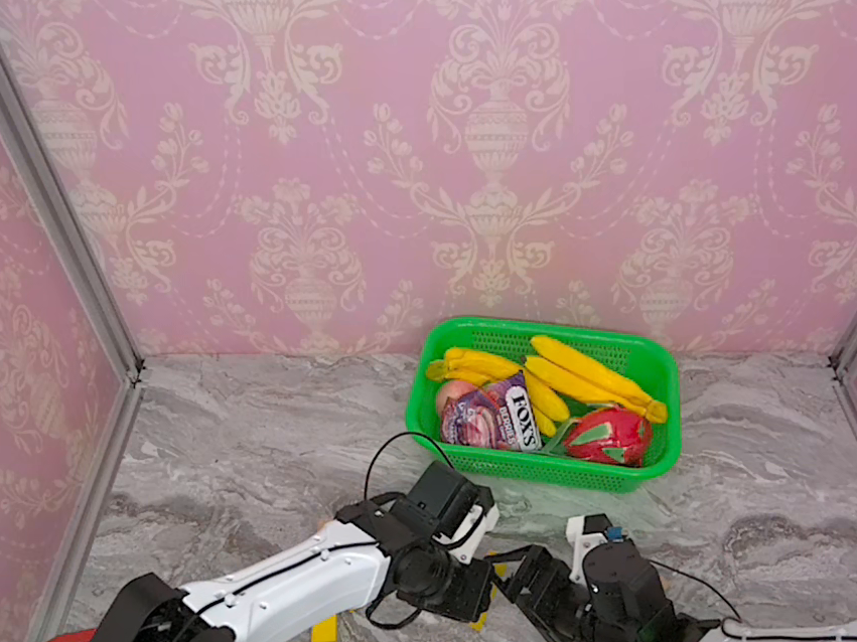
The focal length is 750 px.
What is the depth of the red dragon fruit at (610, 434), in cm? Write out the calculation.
Actual span: about 11.5 cm
Opposite edges: (569, 425), (652, 443)
Apparent span = sqrt((652 - 569)^2 + (443 - 425)^2) = 85 px
Distance from the camera = focal length * actual span / apparent span = 750 * 11.5 / 85 = 101.5 cm
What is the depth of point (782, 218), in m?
1.052
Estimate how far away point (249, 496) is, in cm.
106.4
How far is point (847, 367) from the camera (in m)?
1.250
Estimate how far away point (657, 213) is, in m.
1.047
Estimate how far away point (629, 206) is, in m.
1.038
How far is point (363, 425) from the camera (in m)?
1.150
